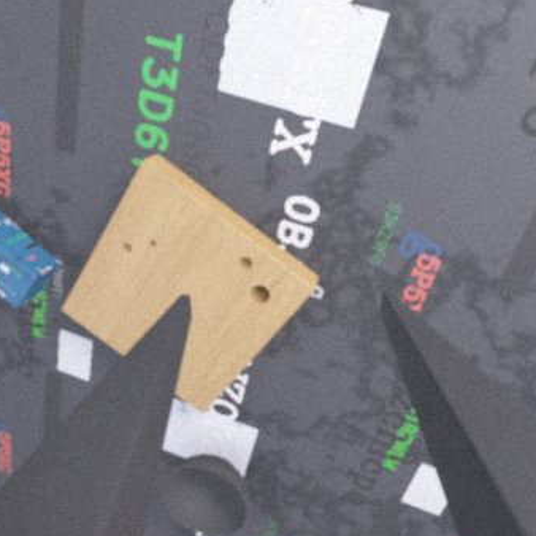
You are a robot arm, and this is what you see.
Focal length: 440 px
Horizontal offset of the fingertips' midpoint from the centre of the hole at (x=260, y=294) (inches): 4.0 inches
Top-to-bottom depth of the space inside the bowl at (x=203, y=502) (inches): 1.3 inches
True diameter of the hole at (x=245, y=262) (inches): 0.4 inches
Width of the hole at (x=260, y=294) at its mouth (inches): 0.6 inches
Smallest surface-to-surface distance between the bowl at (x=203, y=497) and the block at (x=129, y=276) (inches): 1.9 inches
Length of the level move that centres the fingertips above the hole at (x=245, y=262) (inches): 3.5 inches
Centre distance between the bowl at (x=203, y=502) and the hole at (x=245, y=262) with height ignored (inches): 9.8 inches
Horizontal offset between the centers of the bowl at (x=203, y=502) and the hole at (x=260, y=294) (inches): 8.9 inches
